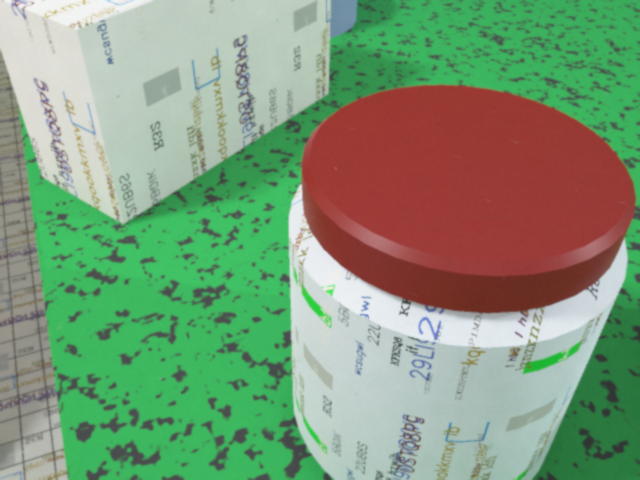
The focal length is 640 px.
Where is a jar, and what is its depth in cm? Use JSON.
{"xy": [449, 281], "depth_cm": 13.3}
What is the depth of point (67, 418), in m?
0.222
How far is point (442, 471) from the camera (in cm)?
17.3
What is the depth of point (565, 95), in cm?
40.4
